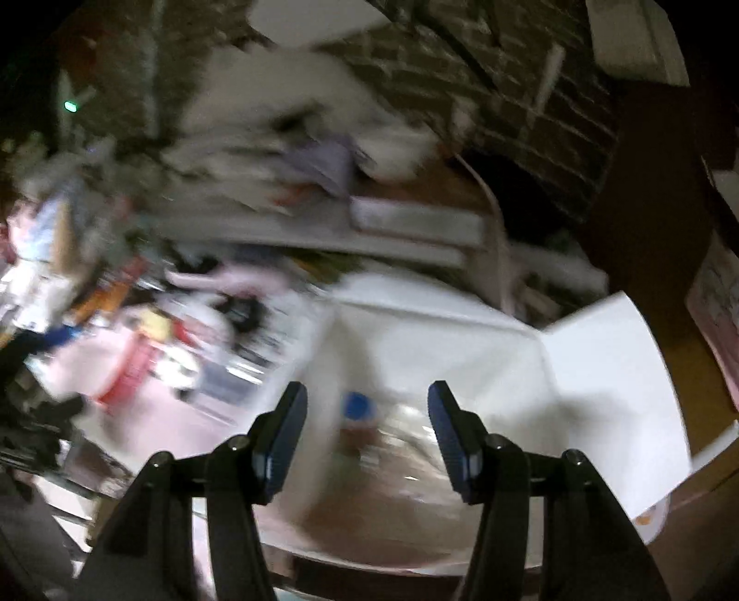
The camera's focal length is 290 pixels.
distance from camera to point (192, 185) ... 35.6 centimetres.
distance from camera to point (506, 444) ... 7.2 centimetres.
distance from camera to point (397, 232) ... 32.2 centimetres.
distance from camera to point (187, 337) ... 28.0 centimetres.
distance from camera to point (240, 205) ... 34.5 centimetres.
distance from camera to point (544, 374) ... 15.0 centimetres.
